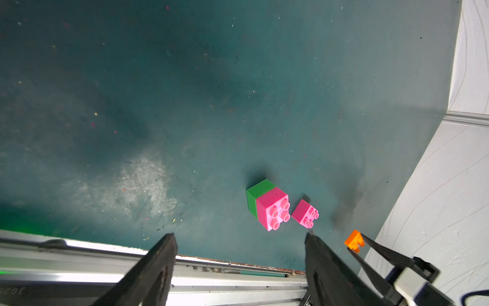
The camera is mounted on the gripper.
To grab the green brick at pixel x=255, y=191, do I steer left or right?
right
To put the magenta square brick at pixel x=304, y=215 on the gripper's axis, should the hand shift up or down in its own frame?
down
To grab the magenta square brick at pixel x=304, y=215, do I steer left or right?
right
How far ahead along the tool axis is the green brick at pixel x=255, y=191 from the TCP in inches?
~3.7in
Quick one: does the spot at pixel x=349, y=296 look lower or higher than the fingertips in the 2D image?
lower
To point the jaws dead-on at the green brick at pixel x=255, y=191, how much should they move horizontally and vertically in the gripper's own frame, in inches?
right: 0.6in / down: 1.8in
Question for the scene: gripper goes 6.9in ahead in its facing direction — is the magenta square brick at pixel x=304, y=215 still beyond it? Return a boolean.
false
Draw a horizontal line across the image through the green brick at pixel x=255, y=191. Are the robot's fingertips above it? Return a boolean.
false
